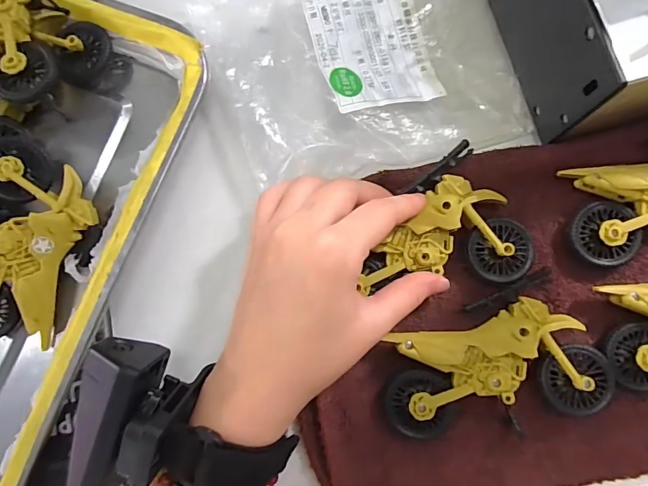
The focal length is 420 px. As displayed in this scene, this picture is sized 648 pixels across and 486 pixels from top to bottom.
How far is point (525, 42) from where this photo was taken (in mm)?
247

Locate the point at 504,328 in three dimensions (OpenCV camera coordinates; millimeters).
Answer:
(97, 46, 225)

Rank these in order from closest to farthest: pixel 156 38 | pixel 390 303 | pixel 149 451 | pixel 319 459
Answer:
1. pixel 149 451
2. pixel 390 303
3. pixel 319 459
4. pixel 156 38

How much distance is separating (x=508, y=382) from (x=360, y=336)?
90mm

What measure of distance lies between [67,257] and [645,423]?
0.343 meters

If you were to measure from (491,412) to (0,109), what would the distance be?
350 mm

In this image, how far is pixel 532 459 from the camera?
0.230m

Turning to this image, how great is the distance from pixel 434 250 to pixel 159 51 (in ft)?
0.691

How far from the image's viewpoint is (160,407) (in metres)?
0.183

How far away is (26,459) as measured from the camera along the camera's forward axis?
0.740 ft

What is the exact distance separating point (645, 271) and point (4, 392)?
1.270 ft

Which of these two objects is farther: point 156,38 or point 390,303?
point 156,38

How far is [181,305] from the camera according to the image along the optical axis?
0.258 m

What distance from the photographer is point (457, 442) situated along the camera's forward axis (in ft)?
0.778

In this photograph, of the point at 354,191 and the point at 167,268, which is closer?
the point at 354,191

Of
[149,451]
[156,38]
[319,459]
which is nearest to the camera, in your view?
[149,451]

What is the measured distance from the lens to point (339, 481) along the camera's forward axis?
234mm

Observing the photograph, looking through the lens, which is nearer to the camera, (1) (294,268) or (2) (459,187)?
(1) (294,268)

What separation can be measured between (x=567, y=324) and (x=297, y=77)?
21.1 centimetres

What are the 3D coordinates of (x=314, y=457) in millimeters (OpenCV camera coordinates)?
(-6, 123, 238)

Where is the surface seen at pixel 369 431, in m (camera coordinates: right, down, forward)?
(0.026, 0.108, 0.240)

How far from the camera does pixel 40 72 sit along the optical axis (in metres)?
0.247

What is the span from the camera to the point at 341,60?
0.871 feet
